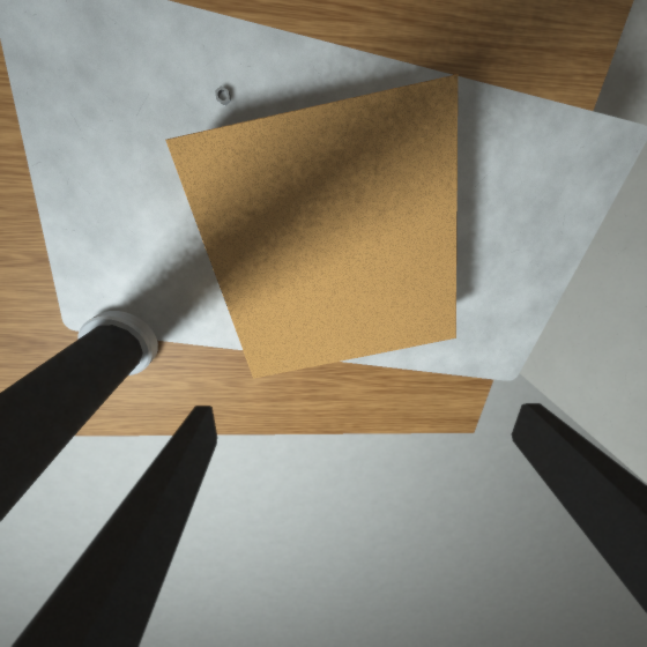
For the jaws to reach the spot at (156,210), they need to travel 0.196 m to the left, 0.049 m up and 0.287 m forward.
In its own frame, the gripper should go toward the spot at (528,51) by 0.198 m to the right and 0.197 m up.
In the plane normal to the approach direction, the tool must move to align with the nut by 0.100 m to the left and 0.155 m up.
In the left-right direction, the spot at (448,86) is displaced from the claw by 0.095 m to the right.
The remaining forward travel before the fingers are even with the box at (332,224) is 0.225 m.
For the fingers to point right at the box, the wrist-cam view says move up.
